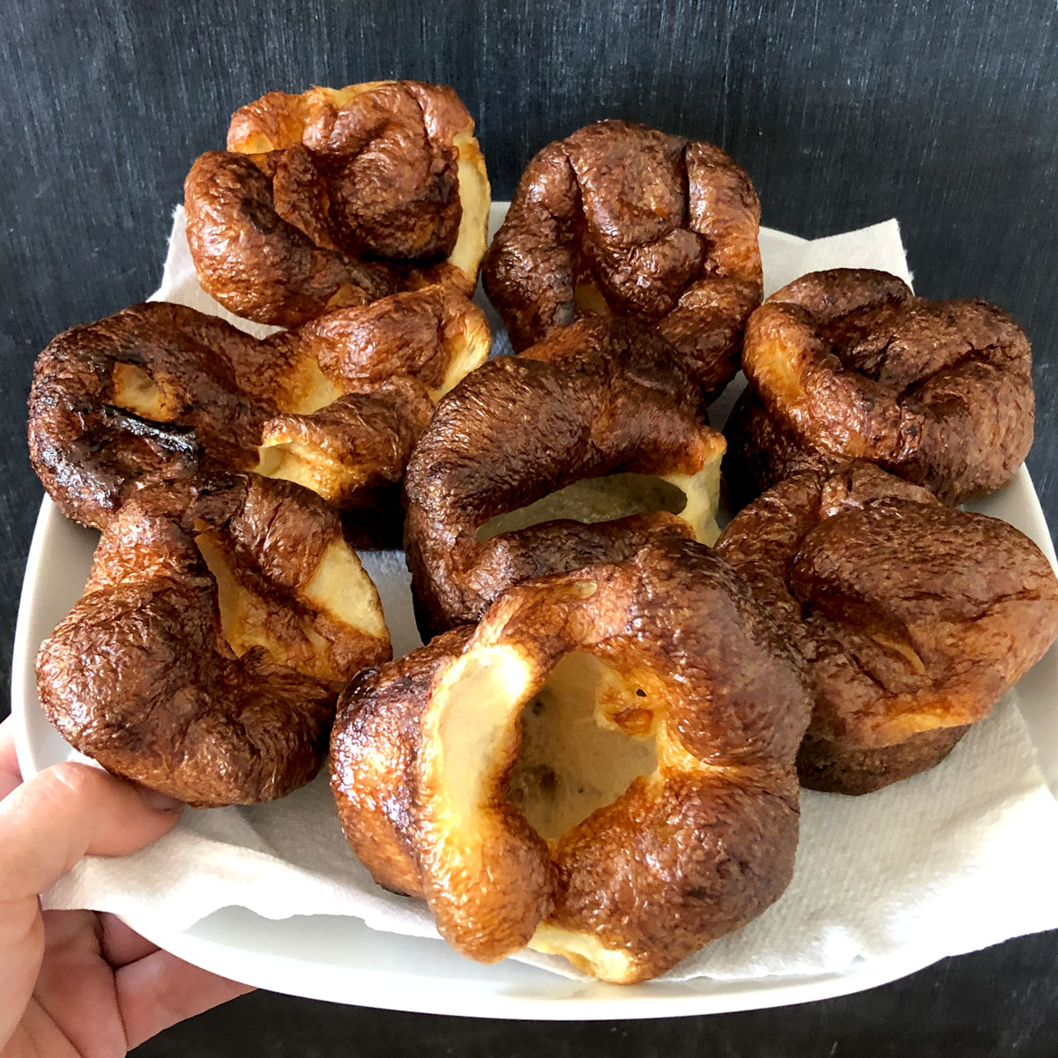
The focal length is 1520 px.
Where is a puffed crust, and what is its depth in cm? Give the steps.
Pixel: (628, 843)
Opposite edges: (348, 835), (805, 704)
Size in pixels = √((805 - 348)² + (835 - 704)²) = 475 px
Physical size ≈ 9.8 cm
Depth = focal length · physical size / size in pixels = 1520 · 9.8 / 475 = 31.4 cm
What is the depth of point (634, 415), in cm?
36.8
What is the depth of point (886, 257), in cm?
44.9
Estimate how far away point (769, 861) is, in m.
0.315
